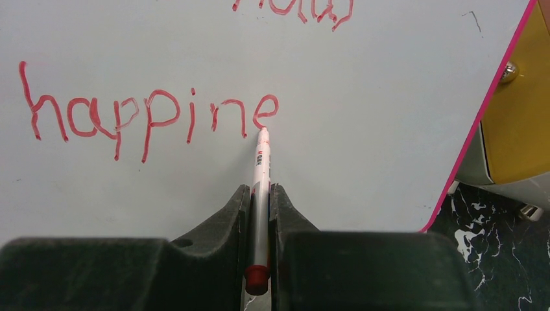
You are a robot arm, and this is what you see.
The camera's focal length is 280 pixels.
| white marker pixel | (x=261, y=162) |
